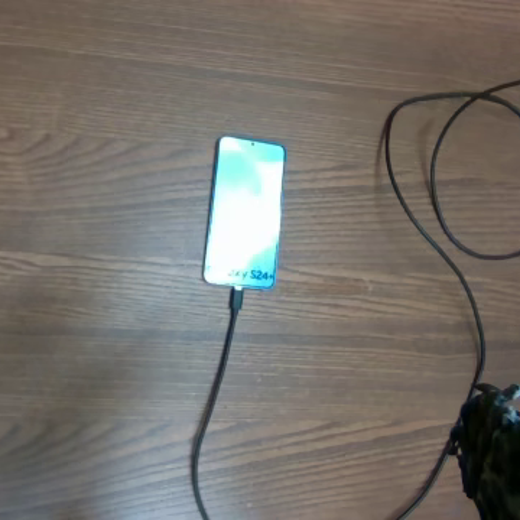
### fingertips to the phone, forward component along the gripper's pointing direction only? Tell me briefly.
Approx. 381 mm.

